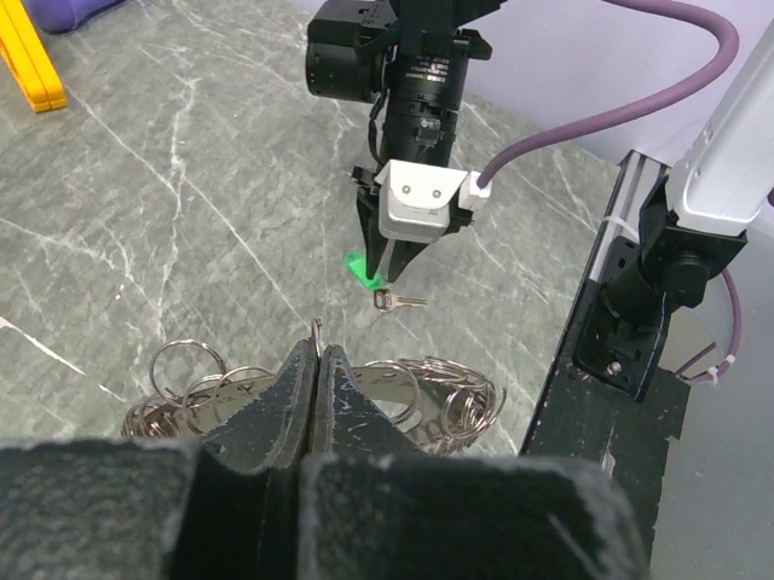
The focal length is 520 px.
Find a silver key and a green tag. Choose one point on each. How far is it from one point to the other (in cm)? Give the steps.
Silver key: pixel (386, 301), depth ≈ 50.1 cm
Green tag: pixel (354, 260), depth ≈ 51.7 cm
Difference in the image plane ≈ 5.0 cm
Depth difference = 51.7 − 50.1 = 1.6 cm
Total distance = √(difference in the image plane² + depth difference²) = √(5.0² + 1.6²) = 5.2 cm
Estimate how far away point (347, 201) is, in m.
0.567
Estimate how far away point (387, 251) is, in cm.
47.0
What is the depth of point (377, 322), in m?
0.486
